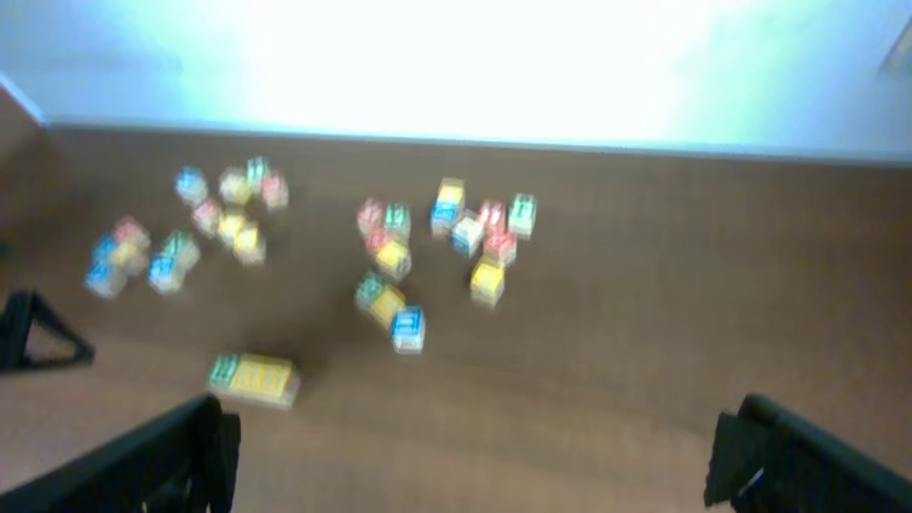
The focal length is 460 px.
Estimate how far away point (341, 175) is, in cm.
72.8
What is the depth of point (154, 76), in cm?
78.7
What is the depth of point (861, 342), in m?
0.470
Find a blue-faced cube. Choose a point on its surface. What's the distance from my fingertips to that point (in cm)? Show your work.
Where the fingertips would meet: pixel (451, 425), depth ≈ 9.5 cm
Blue-faced cube: pixel (409, 318), depth ≈ 51.1 cm
Ahead = object depth − fingertip depth = 51.1 − 9.5 = 41.6 cm
Right of the fingertips ≈ -4.7 cm
Down from the fingertips ≈ 3.5 cm
Distance = √(ahead² + right² + down²) = √(41.6² + (-4.7)² + 3.5²) = 42.0 cm
